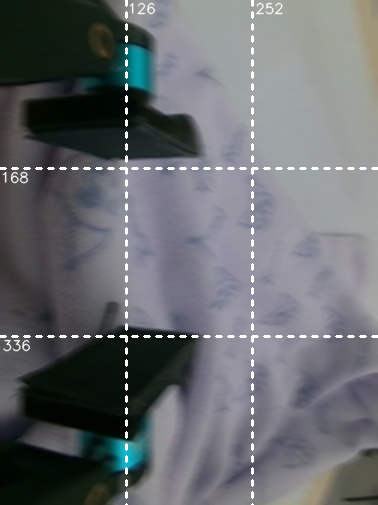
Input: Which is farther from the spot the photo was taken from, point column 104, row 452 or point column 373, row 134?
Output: point column 373, row 134
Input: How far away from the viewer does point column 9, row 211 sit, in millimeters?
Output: 128
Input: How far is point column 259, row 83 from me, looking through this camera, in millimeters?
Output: 210
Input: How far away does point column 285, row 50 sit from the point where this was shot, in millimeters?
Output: 219
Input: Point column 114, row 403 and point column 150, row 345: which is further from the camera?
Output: point column 150, row 345
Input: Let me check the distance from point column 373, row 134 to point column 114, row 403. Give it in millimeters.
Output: 326
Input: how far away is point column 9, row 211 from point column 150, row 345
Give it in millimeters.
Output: 70
